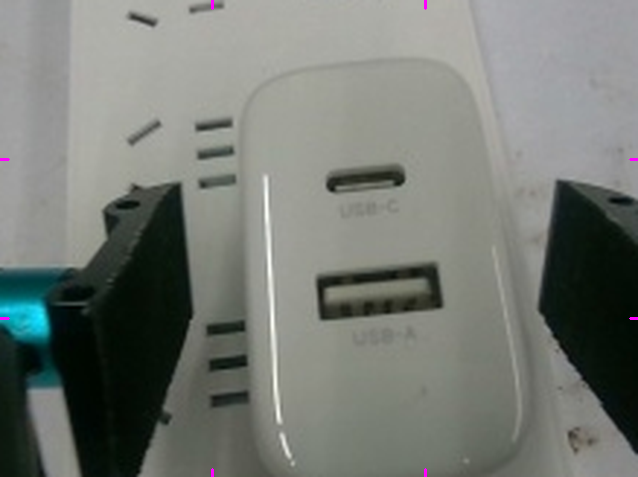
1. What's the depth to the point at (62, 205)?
157 mm
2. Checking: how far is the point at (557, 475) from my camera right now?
99 mm
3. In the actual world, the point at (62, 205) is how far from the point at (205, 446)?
81 mm
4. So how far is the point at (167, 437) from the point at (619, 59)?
139 mm
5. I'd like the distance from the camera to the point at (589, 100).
157 mm
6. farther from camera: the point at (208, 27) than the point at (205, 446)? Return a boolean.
true
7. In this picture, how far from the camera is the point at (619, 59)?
160 mm
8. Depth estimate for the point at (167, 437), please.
106 mm
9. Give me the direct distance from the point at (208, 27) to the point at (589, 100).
93 mm
